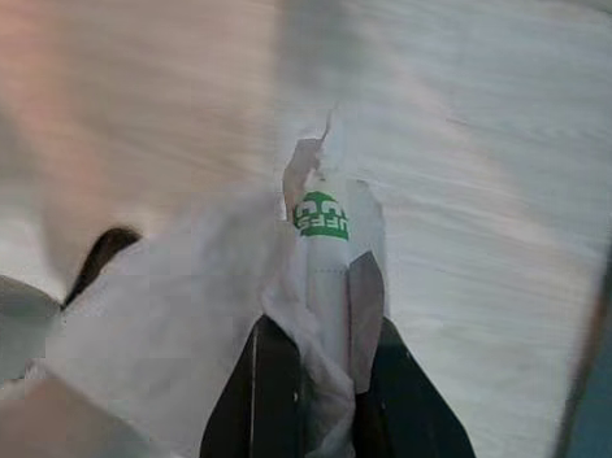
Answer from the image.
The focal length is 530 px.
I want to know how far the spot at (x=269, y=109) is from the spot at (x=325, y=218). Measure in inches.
21.6 inches
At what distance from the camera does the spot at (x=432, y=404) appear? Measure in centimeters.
7.2 centimeters
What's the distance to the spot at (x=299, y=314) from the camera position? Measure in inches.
3.2 inches
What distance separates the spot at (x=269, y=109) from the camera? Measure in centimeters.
62.5 centimeters
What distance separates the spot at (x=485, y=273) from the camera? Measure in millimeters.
667 millimeters
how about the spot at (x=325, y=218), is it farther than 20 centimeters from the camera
no
